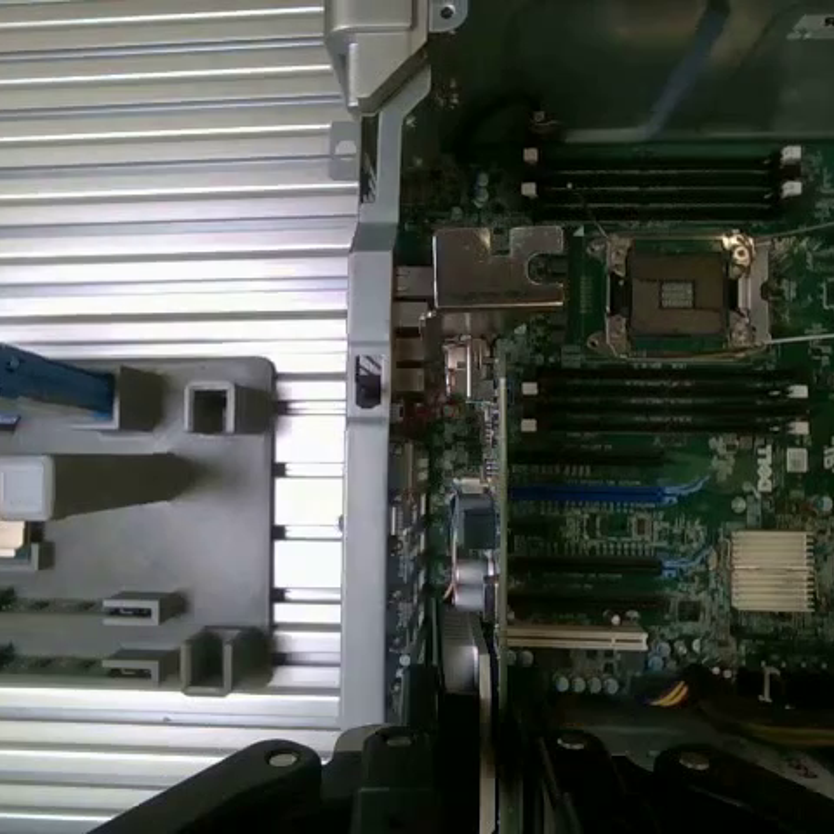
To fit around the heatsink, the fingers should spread 1.8 in.
